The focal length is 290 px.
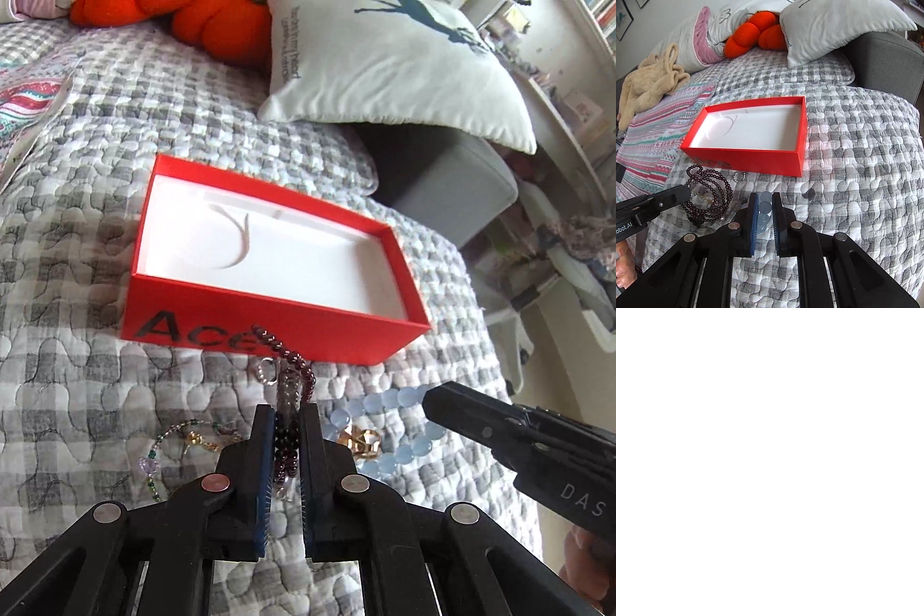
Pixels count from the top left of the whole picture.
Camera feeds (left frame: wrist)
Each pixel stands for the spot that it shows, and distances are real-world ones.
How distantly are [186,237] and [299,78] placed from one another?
31.2 centimetres

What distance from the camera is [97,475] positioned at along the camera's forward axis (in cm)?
12.4

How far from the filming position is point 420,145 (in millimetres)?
424

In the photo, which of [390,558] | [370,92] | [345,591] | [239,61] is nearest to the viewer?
[390,558]

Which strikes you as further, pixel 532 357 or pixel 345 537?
pixel 532 357

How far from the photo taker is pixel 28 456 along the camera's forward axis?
110 millimetres

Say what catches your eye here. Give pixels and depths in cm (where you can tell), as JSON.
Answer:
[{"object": "dark garnet bead necklace", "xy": [291, 374]}, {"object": "gold ring", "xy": [363, 443]}, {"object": "red box", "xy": [243, 327], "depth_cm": 17.6}, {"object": "green bead chain", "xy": [177, 438]}]

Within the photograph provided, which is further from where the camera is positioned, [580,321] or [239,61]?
[580,321]

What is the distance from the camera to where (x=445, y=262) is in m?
0.417

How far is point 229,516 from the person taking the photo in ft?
0.225

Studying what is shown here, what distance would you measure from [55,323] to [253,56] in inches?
20.53

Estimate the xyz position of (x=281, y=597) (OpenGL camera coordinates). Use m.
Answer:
(-0.012, -0.145, -0.131)

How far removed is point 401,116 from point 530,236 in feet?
3.710

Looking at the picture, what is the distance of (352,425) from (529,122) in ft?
1.629

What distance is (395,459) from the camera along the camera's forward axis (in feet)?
0.705

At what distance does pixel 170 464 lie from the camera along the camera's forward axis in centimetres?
14.7

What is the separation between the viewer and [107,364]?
15.6cm

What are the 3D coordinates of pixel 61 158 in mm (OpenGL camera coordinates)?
(-191, 120, -206)
